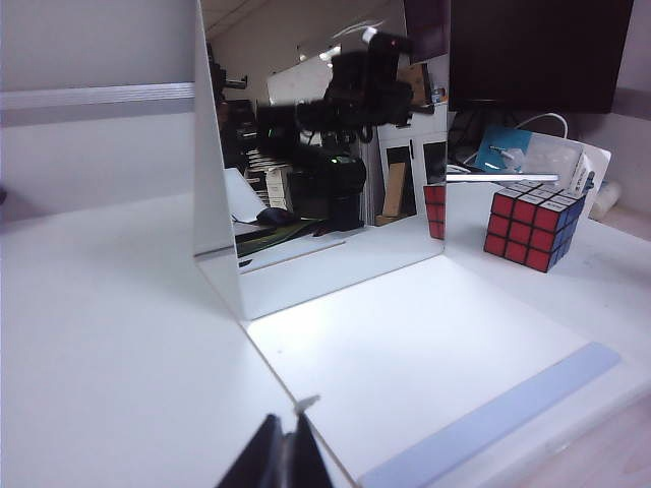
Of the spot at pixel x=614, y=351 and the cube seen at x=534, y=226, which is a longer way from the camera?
the cube seen at x=534, y=226
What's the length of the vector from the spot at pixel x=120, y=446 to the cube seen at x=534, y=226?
Roughly 33.2 cm in a straight line.
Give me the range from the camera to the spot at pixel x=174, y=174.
Approximately 60.5 cm.
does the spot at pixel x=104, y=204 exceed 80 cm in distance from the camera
No.
